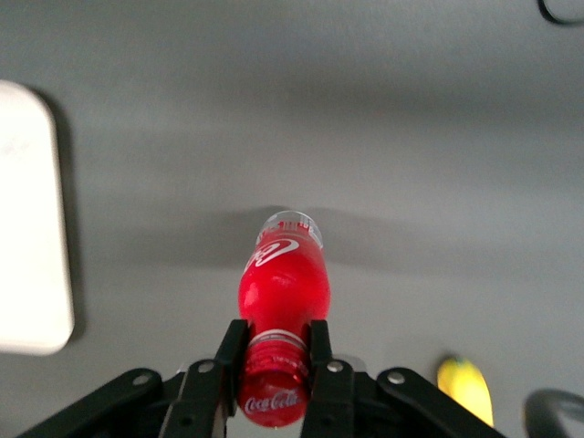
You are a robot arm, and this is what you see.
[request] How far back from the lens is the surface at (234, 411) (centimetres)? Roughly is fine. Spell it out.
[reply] twelve centimetres
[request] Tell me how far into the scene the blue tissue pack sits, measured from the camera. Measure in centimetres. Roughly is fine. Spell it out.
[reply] blue tissue pack not visible
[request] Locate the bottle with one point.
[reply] (284, 287)
